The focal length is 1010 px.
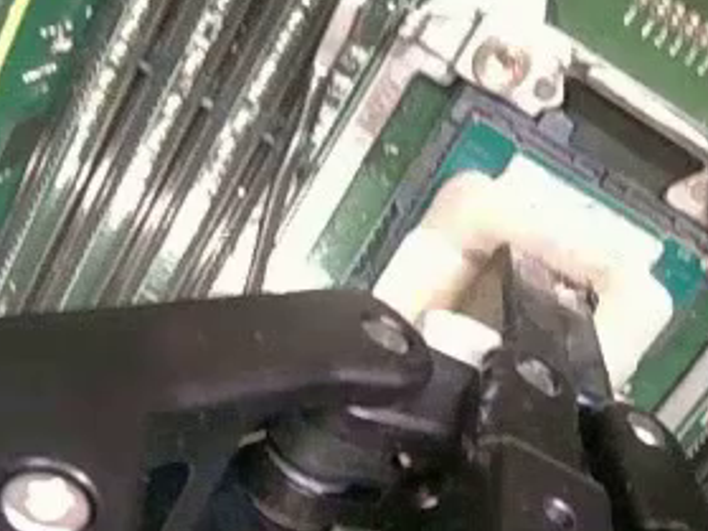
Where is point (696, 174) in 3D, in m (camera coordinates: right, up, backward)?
(0.054, 0.015, -0.157)

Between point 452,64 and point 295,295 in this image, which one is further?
point 452,64

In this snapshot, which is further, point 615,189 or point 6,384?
point 615,189

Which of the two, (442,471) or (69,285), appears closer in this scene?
(442,471)

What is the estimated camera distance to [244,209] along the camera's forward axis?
16.5 cm

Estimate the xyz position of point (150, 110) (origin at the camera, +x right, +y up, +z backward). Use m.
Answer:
(-0.030, 0.023, -0.160)

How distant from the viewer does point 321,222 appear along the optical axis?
0.542 ft

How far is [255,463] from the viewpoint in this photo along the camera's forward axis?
0.112m

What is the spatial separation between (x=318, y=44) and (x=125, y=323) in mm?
72

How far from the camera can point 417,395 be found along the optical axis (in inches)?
4.50

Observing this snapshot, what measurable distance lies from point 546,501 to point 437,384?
30 millimetres

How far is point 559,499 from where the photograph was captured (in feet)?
0.310

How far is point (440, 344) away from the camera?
135 millimetres

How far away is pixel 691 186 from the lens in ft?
0.516

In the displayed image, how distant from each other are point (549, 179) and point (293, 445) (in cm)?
6.7

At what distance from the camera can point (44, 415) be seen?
80 millimetres

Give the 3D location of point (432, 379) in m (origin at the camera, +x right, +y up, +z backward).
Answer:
(0.010, -0.014, -0.121)

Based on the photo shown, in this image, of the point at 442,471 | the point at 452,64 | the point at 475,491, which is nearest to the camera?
the point at 475,491

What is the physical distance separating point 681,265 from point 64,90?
98 millimetres

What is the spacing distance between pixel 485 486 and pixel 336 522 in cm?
2.6

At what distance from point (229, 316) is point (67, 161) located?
68 mm

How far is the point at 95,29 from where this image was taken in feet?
0.505

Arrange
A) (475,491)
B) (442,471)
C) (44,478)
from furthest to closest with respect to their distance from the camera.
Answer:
(442,471)
(475,491)
(44,478)
